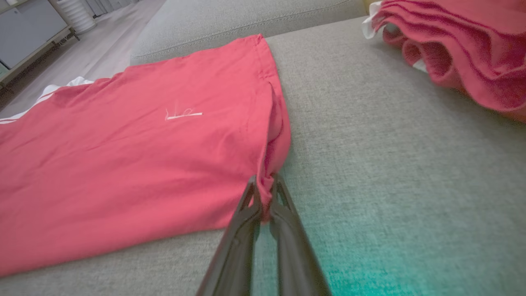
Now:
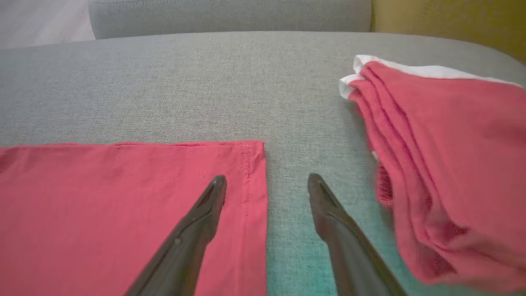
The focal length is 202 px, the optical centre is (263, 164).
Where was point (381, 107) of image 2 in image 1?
[409, 11]
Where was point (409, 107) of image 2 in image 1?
[433, 0]
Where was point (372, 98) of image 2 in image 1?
[398, 10]
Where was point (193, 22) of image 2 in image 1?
hidden
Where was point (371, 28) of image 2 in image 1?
hidden
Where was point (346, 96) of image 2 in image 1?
[372, 35]
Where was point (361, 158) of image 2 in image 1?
[404, 72]
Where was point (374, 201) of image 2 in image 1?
[431, 95]
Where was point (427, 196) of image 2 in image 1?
[482, 41]
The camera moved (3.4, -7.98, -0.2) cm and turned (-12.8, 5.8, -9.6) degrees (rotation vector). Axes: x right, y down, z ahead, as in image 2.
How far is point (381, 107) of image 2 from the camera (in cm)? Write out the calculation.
Same point in image 1: (409, 11)
Lens distortion: too large to triangulate
Estimated depth ≈ 11.9 cm
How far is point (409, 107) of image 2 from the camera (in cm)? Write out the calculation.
Same point in image 1: (433, 0)
Lens distortion: too large to triangulate
Estimated depth ≈ 11.0 cm
